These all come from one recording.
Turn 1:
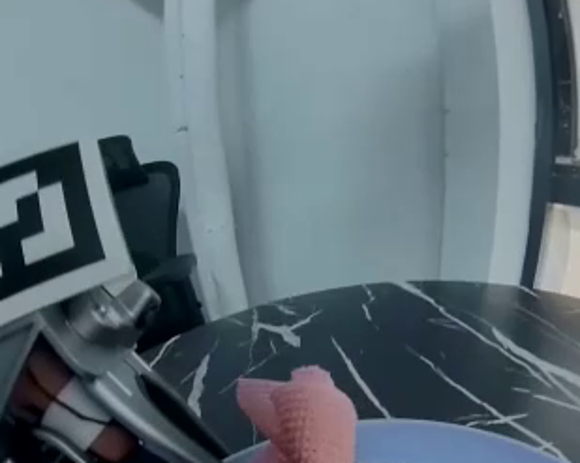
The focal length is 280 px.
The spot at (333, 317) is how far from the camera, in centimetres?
~33.7 cm
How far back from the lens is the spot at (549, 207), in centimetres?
~49.6 cm
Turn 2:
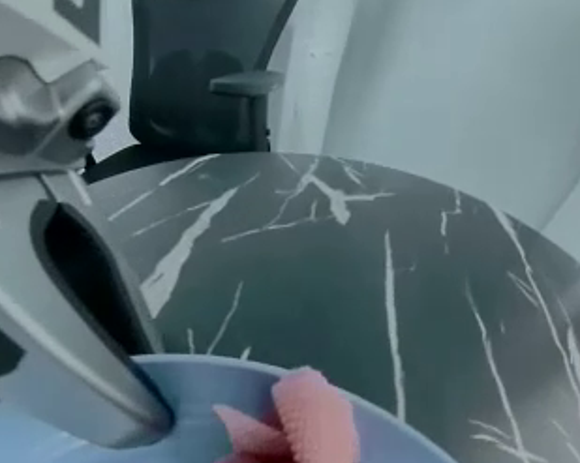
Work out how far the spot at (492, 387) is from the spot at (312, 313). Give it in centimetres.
~11.9 cm
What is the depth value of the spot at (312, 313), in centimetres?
~15.7 cm
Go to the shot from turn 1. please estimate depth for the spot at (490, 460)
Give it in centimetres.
~8.7 cm
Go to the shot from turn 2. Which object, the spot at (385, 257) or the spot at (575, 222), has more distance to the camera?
The spot at (575, 222)
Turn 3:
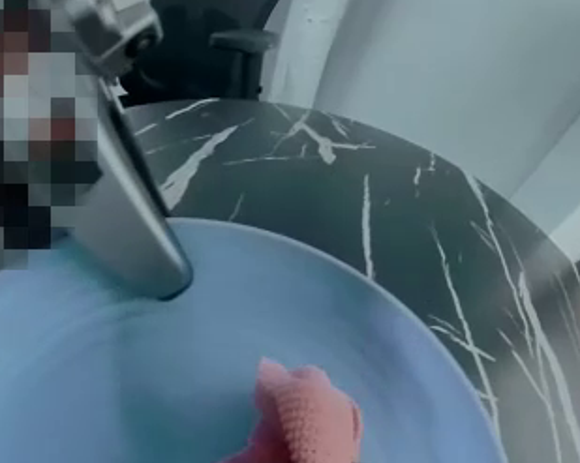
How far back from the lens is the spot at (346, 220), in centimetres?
~21.7 cm
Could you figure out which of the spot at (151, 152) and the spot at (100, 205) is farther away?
The spot at (151, 152)
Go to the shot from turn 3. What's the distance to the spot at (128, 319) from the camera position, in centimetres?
~12.1 cm
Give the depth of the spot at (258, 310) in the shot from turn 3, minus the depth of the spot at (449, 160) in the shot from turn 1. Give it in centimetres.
-30.0 cm
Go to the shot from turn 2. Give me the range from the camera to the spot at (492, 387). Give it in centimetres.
~12.0 cm
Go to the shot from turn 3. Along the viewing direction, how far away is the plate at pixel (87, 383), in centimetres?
~9.8 cm
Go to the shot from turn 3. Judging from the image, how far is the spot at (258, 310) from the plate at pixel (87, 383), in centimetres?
~8.4 cm
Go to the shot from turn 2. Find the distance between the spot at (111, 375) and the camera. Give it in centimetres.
~7.3 cm
